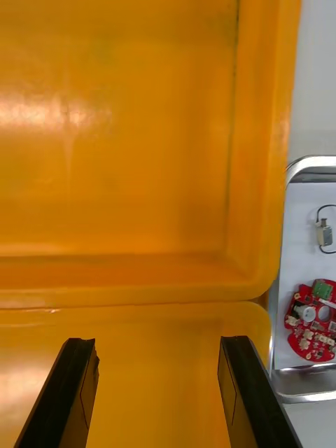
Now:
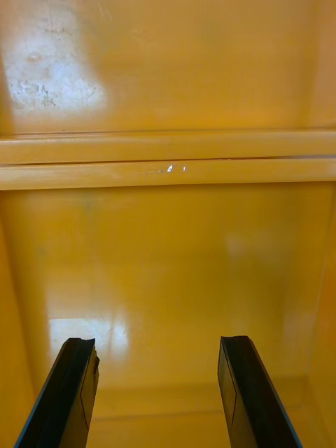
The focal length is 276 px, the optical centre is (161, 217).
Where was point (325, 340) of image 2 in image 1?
[221, 435]
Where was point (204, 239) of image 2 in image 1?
[107, 347]
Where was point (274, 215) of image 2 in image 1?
[170, 325]
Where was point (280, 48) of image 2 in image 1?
[166, 193]
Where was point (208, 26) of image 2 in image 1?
[105, 175]
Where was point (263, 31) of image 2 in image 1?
[152, 180]
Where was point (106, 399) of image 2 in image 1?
out of view
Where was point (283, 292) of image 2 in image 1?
[183, 390]
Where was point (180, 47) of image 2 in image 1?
[81, 191]
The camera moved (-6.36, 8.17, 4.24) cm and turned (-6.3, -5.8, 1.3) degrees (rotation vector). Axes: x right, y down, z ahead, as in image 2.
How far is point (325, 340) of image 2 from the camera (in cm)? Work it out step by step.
Match in image 1: (221, 435)
Lens distortion: too large to triangulate
Depth by eye ≈ 27.8 cm
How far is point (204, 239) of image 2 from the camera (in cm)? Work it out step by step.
Match in image 1: (107, 347)
Lens distortion: small
With the camera's turn undone = (107, 347) rotated by (6.3, 5.8, -1.3) degrees = (140, 311)
Shift in y = 311 − 239 = 72 px
Pixels from centre = 311 − 217 = 94 px
Depth = (focal length × move down − pixels from centre × move ahead) / shift = (276 × 8.17 − 94 × 4.24) / 72 = (2254.92 − 398.56) / 72 = 1856.36 / 72 = 25.8 cm
